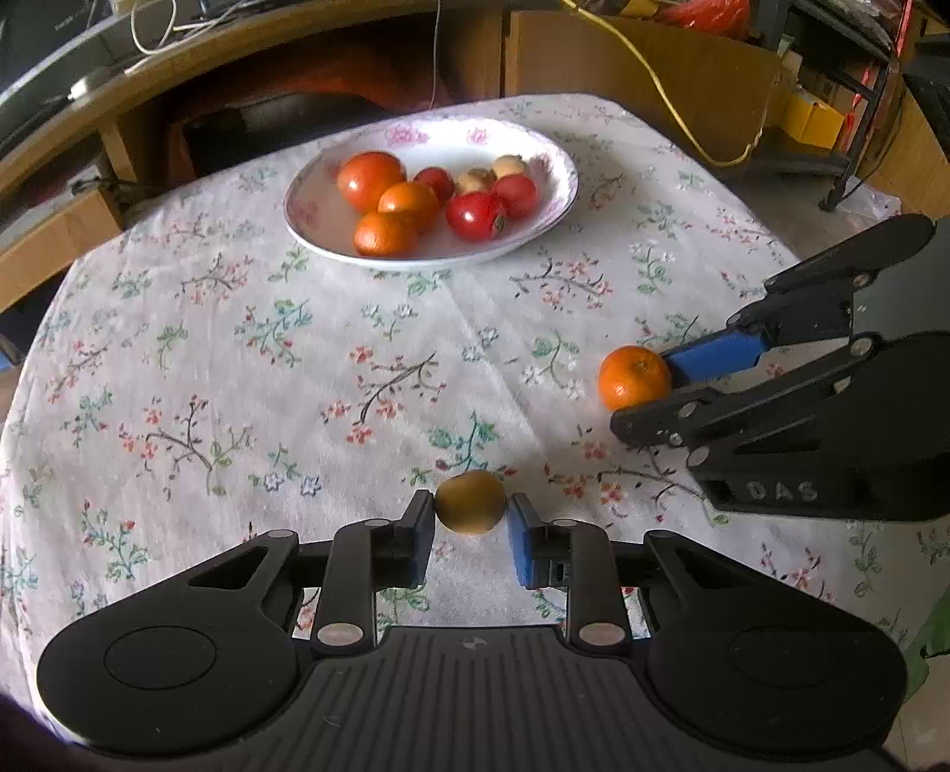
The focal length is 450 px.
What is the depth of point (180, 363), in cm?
21.2
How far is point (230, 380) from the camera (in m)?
0.21
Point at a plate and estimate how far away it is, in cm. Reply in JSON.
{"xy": [321, 208], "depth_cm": 25.8}
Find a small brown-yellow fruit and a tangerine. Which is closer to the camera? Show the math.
Small brown-yellow fruit: at (471, 502), depth ~ 14.9 cm
Tangerine: at (634, 379), depth ~ 17.4 cm
Compare the depths: 14.9 < 17.4
Closer to the camera: small brown-yellow fruit
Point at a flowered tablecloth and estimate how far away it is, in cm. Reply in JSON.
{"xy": [238, 369], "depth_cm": 21.1}
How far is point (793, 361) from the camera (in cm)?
20.6
